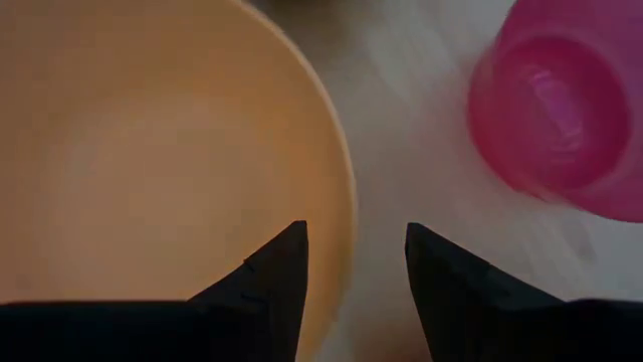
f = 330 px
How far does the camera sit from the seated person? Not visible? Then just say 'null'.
null
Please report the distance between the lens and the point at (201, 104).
16.2 centimeters
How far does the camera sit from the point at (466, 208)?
17.7 centimeters
